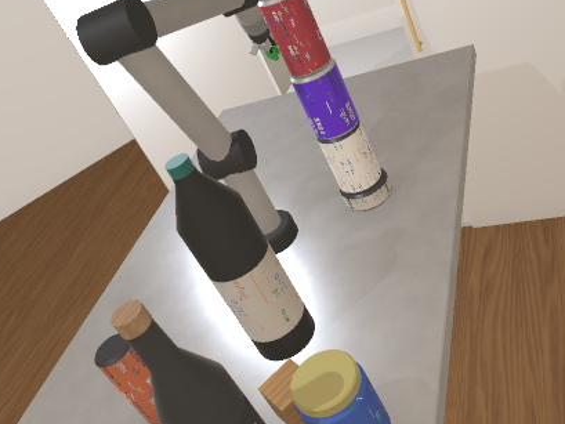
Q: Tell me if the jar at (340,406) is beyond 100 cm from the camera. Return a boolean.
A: false
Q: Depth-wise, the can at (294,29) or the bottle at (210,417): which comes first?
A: That's the bottle.
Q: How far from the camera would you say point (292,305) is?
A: Approximately 82.5 cm.
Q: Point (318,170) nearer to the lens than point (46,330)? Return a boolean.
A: true
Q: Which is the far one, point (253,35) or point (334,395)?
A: Looks like point (253,35).
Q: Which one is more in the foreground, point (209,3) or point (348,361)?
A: Going with point (348,361).
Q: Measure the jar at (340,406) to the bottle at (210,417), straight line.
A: Best guess: 13.4 cm.
